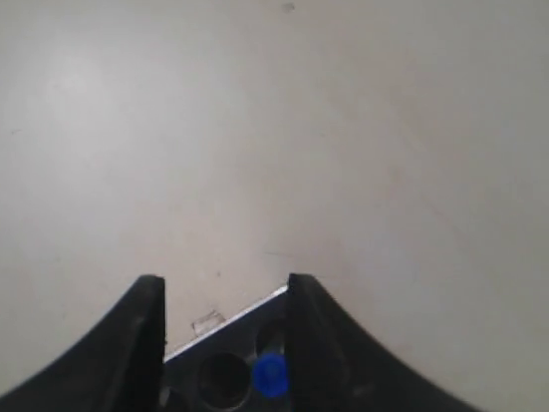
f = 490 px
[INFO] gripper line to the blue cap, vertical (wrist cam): 39 millimetres down.
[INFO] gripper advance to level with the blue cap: 22 millimetres.
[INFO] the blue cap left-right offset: 14 millimetres to the right.
